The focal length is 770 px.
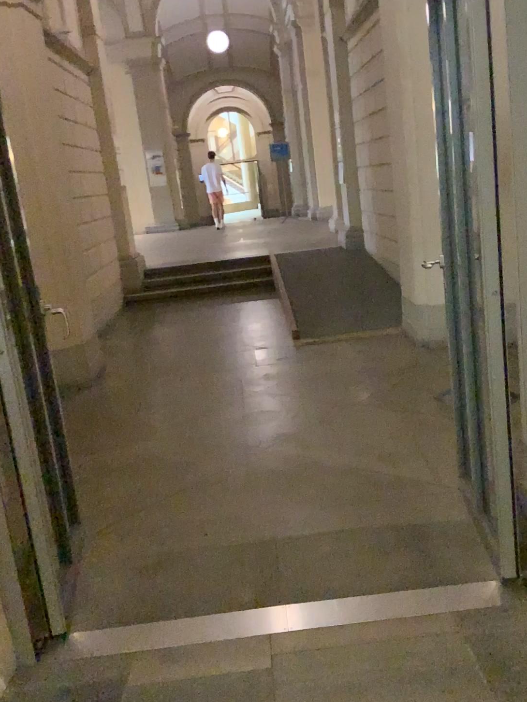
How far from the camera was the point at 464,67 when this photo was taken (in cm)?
244

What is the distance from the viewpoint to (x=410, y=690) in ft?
7.17

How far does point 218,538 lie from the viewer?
325cm

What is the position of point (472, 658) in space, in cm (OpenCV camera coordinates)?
(62, 92, 229)

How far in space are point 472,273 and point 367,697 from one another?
139 centimetres

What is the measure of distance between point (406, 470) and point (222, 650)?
61.6 inches

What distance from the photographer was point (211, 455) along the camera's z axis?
13.9 feet

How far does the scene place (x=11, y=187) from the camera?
9.54 feet

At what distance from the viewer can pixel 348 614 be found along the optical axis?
2565 mm

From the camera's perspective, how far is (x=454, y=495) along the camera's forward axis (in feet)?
11.1

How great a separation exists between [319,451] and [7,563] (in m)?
1.98

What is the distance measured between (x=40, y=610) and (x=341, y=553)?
1128 mm

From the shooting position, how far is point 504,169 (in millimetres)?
2266

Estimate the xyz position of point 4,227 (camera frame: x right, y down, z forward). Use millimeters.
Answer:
(-891, -426, 2671)

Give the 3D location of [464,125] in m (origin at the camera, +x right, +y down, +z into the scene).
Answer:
(0.66, -0.74, 2.52)

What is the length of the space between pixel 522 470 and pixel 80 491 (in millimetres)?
2278

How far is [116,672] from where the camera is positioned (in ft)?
7.96
